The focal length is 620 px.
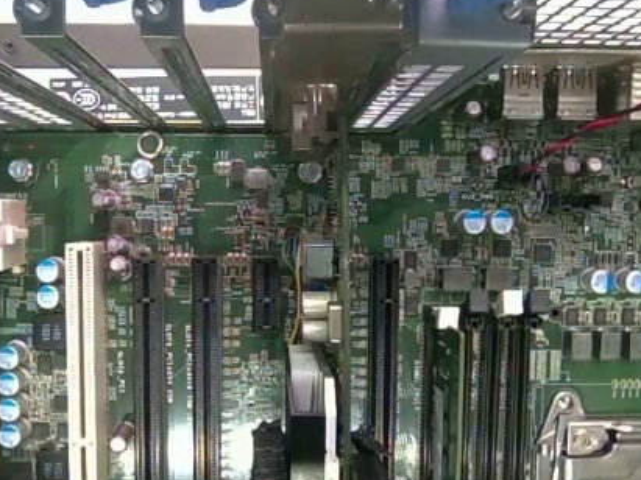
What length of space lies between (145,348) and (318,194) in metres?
0.081

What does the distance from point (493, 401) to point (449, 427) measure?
1.8 centimetres

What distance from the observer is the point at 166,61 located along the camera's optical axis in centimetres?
12.4

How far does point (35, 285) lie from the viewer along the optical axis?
0.676 ft

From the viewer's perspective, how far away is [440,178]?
218 mm

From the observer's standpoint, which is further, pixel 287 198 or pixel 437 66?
pixel 287 198

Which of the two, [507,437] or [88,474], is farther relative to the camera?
[507,437]

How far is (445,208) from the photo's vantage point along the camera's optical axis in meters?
0.218

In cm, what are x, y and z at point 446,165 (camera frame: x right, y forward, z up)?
(4.4, 21.8, 2.6)

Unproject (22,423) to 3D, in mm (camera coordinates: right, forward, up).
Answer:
(-103, 204, -63)

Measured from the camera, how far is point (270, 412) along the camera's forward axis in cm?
21.5

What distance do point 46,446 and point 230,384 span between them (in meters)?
0.068

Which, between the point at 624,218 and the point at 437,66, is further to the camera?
the point at 624,218

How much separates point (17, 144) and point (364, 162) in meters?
0.120

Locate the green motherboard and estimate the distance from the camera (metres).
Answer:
(211,189), 0.212 metres

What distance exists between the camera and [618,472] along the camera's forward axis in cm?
22.2

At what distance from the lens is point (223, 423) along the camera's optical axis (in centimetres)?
21.4

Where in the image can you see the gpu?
(311, 454)

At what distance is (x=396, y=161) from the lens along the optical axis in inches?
8.53
